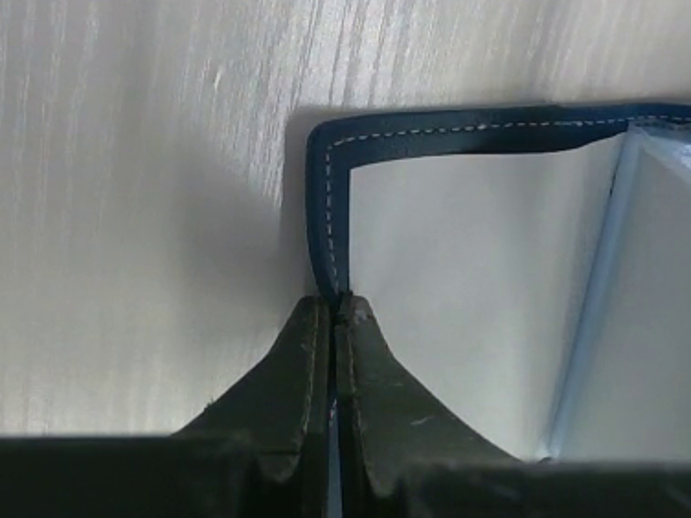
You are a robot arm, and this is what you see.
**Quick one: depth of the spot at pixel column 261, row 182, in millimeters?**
approx. 135 mm

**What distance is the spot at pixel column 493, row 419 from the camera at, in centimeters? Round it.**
approx. 19 cm

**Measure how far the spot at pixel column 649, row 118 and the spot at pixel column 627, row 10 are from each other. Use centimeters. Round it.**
approx. 3 cm

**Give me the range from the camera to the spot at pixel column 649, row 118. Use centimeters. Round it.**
approx. 16 cm

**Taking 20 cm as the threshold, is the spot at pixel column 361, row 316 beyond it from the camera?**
no

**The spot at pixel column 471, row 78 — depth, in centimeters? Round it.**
approx. 14 cm

